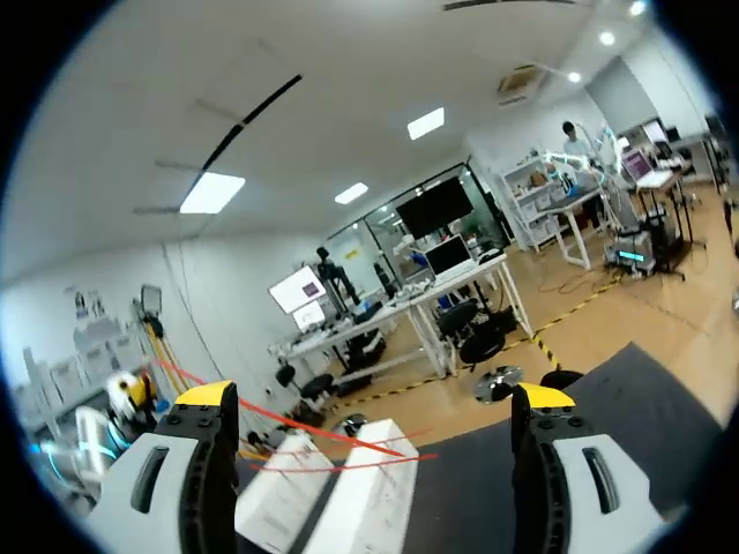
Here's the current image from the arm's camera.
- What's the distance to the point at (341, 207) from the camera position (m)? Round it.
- about 5.37m
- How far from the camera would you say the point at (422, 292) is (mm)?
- about 1837mm
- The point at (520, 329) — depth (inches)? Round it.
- about 75in
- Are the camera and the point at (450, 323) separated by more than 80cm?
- yes
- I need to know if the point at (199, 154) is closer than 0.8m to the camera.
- no
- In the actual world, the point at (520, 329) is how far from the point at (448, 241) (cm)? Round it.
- about 104cm
